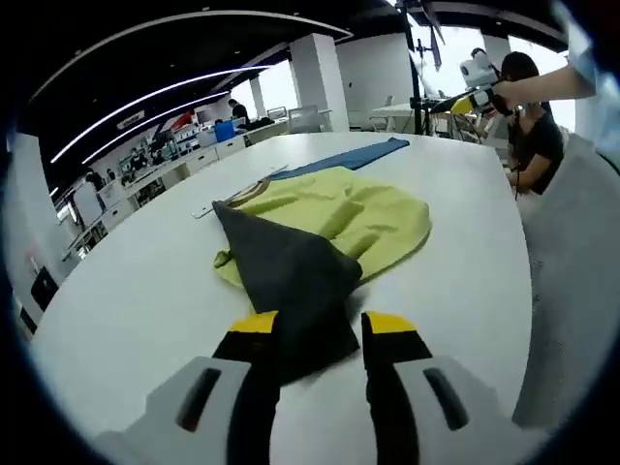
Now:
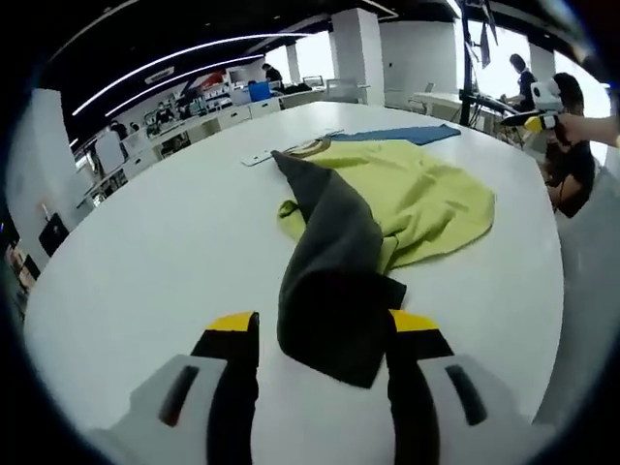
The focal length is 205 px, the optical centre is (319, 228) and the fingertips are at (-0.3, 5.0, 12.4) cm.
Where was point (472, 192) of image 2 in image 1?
[400, 209]
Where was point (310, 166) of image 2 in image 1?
[241, 214]
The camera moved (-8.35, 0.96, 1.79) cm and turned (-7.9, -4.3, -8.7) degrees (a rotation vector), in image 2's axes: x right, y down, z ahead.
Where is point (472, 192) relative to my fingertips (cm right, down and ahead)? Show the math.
Same point in image 1: (400, 209)
Lens distortion: too large to triangulate
Estimated depth: about 23.2 cm
Right of the camera: about 22.2 cm
Down from the camera: about -5.2 cm
Offset = (right, down, depth) - fingertips = (22.2, -5.2, 23.2) - (-0.3, 5.0, 12.4) = (22.5, -10.2, 10.8) cm
If I closed now, would that point be between the fingertips? no
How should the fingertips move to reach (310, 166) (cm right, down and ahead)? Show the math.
Same point in image 1: (241, 214)
Lens distortion: too large to triangulate
Estimated depth: about 29.2 cm
Right of the camera: about -1.3 cm
Down from the camera: about -9.1 cm
Offset = (right, down, depth) - fingertips = (-1.3, -9.1, 29.2) - (-0.3, 5.0, 12.4) = (-1.0, -14.1, 16.8) cm
If I closed now, would that point be between the fingertips? no
